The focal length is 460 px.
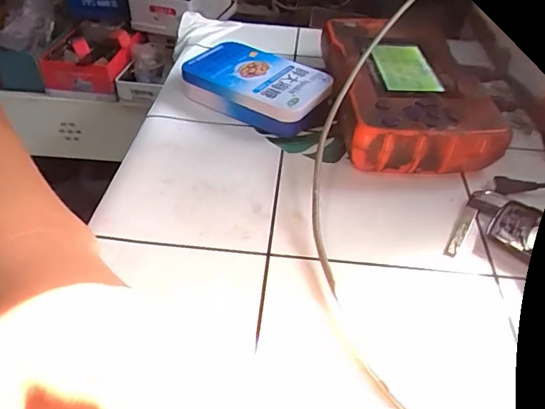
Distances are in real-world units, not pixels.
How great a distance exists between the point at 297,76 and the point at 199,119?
0.079 m

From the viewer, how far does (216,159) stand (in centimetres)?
30.1

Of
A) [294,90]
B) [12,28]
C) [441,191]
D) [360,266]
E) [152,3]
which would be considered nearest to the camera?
[360,266]

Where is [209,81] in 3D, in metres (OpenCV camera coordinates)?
(-0.045, -0.087, 0.327)

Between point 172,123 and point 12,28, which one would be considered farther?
point 12,28

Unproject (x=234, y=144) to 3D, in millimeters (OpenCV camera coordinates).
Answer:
(-26, -42, 316)

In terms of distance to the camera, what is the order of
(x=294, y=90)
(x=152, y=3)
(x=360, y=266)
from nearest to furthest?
1. (x=360, y=266)
2. (x=294, y=90)
3. (x=152, y=3)

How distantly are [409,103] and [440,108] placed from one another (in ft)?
0.062

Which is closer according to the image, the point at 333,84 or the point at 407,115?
the point at 407,115

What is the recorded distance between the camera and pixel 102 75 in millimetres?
575

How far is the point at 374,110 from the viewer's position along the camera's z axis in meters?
0.283

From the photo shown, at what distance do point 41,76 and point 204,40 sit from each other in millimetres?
306

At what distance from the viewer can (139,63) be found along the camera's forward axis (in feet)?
1.984

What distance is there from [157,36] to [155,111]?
1.185 feet

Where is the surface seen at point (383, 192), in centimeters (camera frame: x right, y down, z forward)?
(6.9, -0.7, 28.4)

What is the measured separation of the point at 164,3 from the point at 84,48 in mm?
129

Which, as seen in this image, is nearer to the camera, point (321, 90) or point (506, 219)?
point (506, 219)

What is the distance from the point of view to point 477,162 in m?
0.286

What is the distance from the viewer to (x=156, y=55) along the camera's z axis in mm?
616

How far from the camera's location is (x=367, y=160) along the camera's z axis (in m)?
0.286

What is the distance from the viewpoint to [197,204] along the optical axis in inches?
10.59

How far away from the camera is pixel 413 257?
24.6 centimetres

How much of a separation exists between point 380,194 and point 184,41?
0.823 feet
